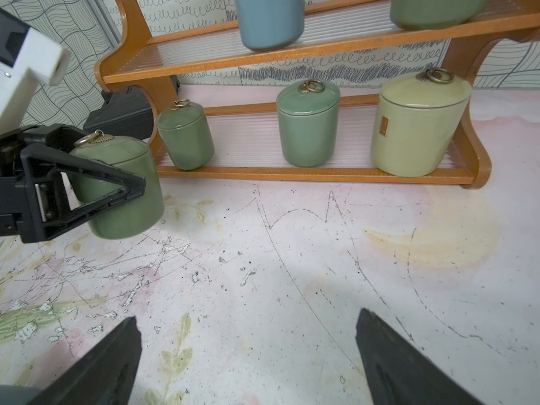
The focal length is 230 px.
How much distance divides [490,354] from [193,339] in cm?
26.4

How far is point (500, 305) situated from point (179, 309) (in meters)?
0.314

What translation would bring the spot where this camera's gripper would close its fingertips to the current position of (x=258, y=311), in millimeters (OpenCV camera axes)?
(-4, 60, 151)

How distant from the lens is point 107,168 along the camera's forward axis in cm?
16.9

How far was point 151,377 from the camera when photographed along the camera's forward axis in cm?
22.0

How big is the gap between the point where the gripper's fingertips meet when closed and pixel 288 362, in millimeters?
154

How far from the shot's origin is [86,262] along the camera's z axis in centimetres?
31.0

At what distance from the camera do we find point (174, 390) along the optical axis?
0.697 feet

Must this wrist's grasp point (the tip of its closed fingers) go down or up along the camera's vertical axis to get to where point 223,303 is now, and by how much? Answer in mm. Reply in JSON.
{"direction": "down", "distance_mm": 58}

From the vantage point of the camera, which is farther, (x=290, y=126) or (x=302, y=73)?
(x=302, y=73)

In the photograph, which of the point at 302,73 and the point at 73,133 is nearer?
the point at 73,133

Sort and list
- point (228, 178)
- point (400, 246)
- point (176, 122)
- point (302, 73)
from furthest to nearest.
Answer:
point (302, 73), point (228, 178), point (176, 122), point (400, 246)

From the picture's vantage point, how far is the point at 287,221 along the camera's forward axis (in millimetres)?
308

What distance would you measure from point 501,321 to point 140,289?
0.368 meters

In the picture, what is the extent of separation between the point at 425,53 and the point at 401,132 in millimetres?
283

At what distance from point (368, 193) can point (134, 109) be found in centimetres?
46.2

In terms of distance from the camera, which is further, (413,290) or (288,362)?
(413,290)

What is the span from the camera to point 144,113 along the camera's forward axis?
0.444m

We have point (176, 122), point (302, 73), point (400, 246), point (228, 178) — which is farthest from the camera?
point (302, 73)

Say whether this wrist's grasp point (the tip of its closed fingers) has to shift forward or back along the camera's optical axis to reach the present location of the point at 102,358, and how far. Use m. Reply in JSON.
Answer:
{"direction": "back", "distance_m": 0.026}

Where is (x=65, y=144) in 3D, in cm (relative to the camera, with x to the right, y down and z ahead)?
(-20.4, -5.3, 20.4)

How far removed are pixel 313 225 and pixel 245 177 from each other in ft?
0.391

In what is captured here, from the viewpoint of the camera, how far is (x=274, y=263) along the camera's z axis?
0.276 m

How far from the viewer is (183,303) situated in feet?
0.854

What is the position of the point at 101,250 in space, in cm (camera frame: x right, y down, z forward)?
(-25.6, 6.8, 32.0)

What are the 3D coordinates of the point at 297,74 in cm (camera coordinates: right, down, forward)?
(6.1, -27.8, 53.3)

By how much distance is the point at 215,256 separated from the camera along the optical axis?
0.291 meters
